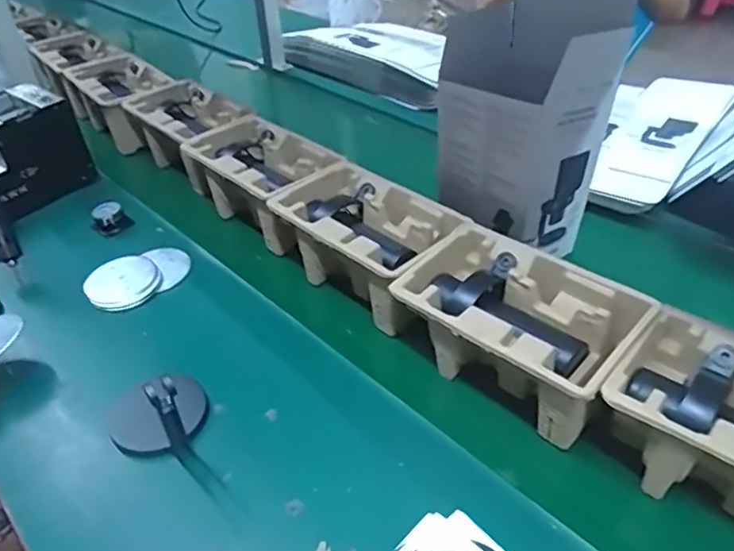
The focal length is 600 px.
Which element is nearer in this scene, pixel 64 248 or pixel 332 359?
pixel 332 359

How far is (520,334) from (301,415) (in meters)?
0.24

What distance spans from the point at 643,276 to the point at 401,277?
45.6 cm

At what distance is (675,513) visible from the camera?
55.7cm

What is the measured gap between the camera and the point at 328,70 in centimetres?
142.5

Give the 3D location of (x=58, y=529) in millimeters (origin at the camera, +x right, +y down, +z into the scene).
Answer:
(-291, 240, 555)

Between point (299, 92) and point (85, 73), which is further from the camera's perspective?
point (299, 92)

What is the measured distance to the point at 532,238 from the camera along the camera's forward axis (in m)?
0.75

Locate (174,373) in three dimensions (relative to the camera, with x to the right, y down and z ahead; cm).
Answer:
(-21.3, 10.9, 65.6)

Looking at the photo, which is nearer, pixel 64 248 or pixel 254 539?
pixel 254 539

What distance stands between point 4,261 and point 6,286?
1.43 inches

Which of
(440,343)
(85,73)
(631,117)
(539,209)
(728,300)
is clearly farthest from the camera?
(85,73)

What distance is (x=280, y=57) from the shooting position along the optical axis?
56.23 inches

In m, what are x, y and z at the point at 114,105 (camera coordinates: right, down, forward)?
(-0.437, -0.295, 1.030)

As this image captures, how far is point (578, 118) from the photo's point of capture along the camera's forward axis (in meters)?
0.68

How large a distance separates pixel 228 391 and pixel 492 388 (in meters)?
0.29

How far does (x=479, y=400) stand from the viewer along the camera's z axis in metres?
0.66

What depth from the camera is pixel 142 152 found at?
1.13 metres

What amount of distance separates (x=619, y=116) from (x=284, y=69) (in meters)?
0.80

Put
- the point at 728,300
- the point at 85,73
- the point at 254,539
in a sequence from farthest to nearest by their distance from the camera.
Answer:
the point at 85,73
the point at 728,300
the point at 254,539

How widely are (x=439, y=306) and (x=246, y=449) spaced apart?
24.1 cm

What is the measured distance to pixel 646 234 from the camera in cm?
87.0

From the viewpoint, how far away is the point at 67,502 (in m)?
0.57
